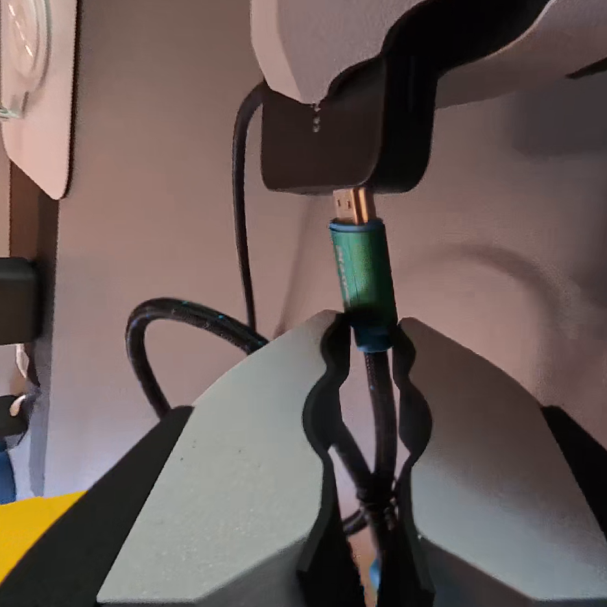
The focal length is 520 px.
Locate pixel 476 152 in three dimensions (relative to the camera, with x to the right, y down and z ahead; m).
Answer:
(0.060, -0.050, 0.177)

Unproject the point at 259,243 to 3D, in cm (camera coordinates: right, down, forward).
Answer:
(-1.9, -2.7, 27.4)

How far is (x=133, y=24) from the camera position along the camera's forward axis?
0.356 m

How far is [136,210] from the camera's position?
37.3cm

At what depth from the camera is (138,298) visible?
38.3 centimetres

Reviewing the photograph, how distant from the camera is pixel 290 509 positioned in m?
0.073

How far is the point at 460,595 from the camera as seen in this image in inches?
2.44

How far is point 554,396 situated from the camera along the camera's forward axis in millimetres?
158

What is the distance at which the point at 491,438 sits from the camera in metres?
0.081

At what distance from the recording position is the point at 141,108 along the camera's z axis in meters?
0.357

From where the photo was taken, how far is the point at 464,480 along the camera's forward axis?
0.242 ft
